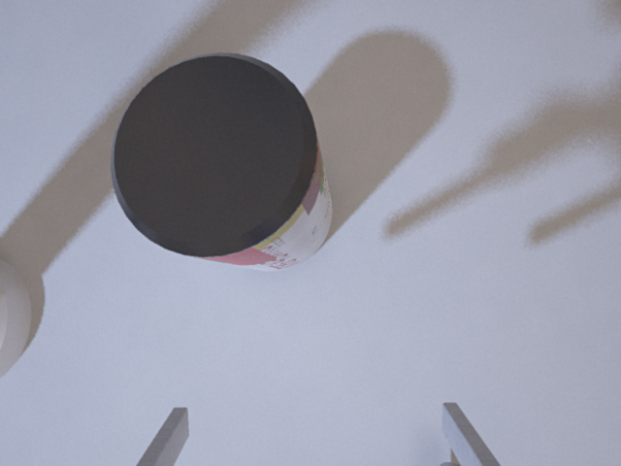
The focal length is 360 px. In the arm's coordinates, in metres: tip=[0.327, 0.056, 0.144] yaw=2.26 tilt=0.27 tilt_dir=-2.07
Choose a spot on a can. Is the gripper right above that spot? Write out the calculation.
Can: at (223, 164)
Spot straight below the gripper: (332, 355)
Offset right in the image ≈ -0.028 m
Offset up in the image ≈ 0.080 m
Image right, in the arm's axes = (cos(yaw), sin(yaw)) = (cos(2.26), sin(2.26)) = (-0.636, 0.772)
Image up, in the arm's axes = (-sin(yaw), cos(yaw)) = (-0.772, -0.636)
Move = offset right × image right + offset up × image up = -0.028 × (-0.636, 0.772) + 0.080 × (-0.772, -0.636) = (-0.044, -0.072) m
Goal = tip + move = (0.327, 0.056) + (-0.044, -0.072) = (0.283, -0.016) m
Length of the move = √((-0.044)² + (-0.072)²) = 0.084 m
Lined up (within 0.02 m)? 0.084 ≥ 0.02, so no
